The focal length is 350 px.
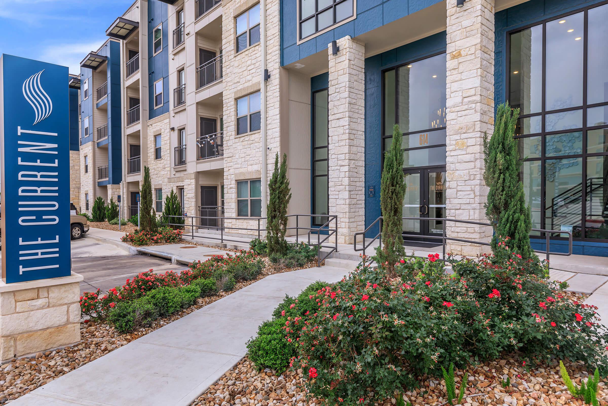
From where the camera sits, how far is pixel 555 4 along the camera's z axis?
8727mm

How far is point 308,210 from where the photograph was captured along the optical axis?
14.7m

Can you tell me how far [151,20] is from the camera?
23.0 metres

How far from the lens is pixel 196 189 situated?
19.0 m

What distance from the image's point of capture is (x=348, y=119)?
37.0 feet

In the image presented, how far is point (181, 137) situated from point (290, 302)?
17.7m

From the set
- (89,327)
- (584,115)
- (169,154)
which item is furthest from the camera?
(169,154)

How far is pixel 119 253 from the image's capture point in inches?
521

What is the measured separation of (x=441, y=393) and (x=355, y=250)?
6.04 m

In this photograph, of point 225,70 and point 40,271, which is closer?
point 40,271

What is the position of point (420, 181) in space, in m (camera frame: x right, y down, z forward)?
(3.70, -0.70, 11.29)

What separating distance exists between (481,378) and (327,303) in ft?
5.01

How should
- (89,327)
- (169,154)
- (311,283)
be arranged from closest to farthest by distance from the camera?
(89,327) → (311,283) → (169,154)

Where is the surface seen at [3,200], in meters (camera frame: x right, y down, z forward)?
(-3.46, -0.03, 4.07)

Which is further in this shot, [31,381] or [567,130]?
[567,130]

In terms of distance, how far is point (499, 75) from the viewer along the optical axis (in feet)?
30.9

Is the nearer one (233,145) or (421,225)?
(421,225)

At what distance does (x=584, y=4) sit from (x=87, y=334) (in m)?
12.1

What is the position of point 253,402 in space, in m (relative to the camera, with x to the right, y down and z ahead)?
(-0.47, 1.84, 3.28)

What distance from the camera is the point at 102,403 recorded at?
10.5 ft

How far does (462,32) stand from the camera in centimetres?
853

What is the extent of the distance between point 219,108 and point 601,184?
16.7 meters

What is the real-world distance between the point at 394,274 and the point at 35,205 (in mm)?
5546
